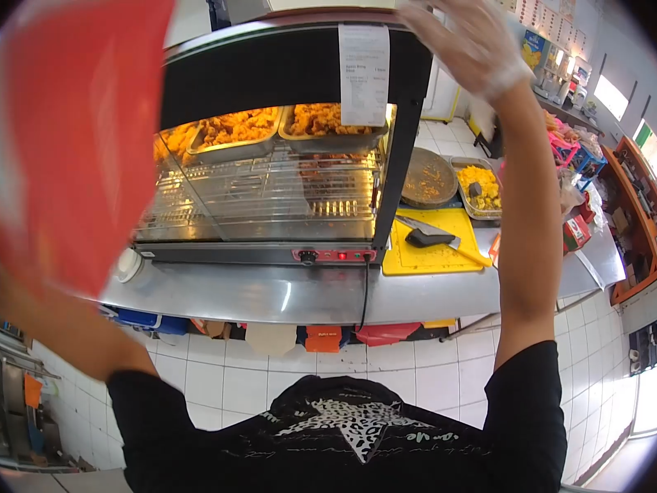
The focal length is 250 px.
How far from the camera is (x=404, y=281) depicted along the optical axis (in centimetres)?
74.8

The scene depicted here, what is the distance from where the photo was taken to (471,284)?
733mm

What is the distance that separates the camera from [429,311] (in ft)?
2.42

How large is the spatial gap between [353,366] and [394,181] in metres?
1.26

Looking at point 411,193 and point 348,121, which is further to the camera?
point 411,193

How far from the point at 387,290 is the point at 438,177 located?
18.72 inches

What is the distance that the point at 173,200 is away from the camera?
80.9 centimetres

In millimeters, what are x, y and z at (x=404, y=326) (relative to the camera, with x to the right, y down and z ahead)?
(336, 348, 1028)

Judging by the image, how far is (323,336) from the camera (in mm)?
1243

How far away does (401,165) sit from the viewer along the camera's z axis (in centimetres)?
40.6

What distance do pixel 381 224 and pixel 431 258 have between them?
28.8 centimetres

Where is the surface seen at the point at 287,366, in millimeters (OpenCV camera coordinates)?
(-241, 724, 1383)

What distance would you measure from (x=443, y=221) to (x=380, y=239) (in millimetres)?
359

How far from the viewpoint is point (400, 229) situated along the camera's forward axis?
82.0 centimetres

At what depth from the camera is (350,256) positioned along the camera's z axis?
71.8cm

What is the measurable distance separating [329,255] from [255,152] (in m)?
0.35

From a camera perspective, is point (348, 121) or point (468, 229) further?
point (468, 229)

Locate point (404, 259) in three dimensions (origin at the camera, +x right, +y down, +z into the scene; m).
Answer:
(0.240, 0.040, 0.765)

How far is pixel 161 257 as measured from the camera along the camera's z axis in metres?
0.81

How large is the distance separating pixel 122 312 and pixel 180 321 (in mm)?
377
